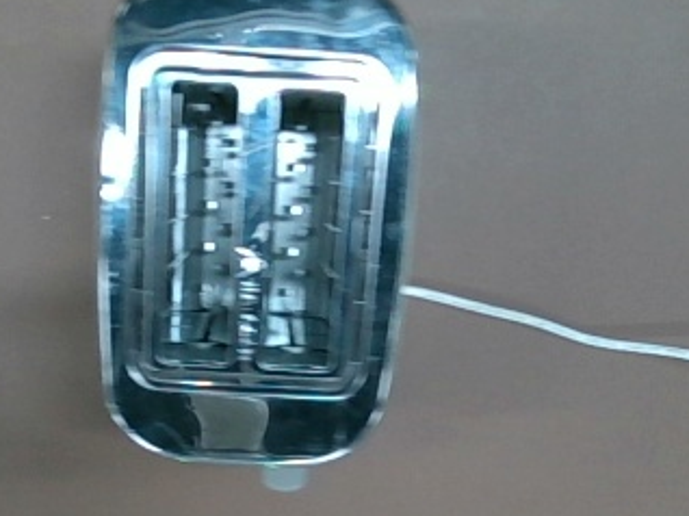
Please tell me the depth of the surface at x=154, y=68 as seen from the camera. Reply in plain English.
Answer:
The camera is separated from the surface at x=154, y=68 by 405 mm.
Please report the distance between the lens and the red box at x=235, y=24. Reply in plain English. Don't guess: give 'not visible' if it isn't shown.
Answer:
not visible
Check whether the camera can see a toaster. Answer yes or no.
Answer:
yes
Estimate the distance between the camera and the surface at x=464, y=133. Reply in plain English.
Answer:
In camera coordinates, the surface at x=464, y=133 has a depth of 601 mm.
